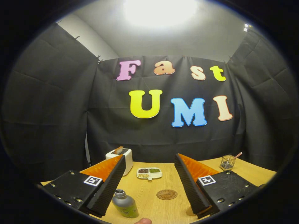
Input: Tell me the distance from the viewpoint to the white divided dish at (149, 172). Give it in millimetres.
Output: 517mm
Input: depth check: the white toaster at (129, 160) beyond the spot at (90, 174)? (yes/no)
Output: yes
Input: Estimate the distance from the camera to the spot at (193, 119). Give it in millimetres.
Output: 869mm
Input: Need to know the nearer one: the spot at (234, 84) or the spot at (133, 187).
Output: the spot at (133, 187)
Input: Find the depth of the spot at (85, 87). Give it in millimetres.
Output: 968mm
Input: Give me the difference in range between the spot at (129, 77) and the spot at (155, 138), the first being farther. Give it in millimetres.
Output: 222mm
